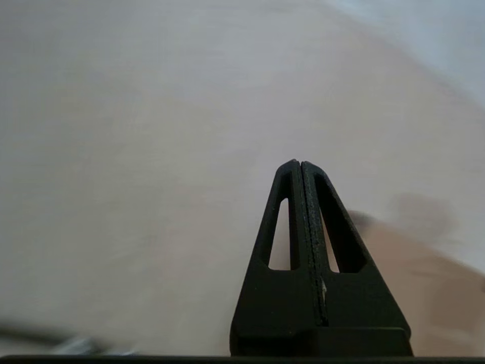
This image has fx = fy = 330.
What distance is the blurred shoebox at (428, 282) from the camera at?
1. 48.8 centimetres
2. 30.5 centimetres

1.

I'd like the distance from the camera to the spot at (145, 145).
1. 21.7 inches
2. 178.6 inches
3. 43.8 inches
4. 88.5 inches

1.

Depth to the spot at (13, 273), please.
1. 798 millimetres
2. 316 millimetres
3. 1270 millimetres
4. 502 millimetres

4.

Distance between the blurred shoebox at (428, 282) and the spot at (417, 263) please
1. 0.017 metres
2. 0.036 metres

2.

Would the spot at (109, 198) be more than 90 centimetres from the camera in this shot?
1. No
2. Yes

1.

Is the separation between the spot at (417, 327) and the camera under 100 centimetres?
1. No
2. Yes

2.

